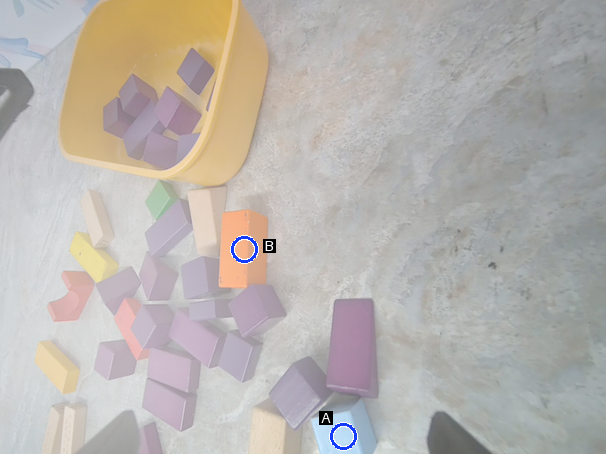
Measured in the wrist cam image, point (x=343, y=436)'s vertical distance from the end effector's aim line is 4.0 inches down.
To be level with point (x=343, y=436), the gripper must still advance 2.6 inches.
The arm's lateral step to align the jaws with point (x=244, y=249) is 1.6 inches left.
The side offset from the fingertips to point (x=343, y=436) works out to 1.4 inches right.
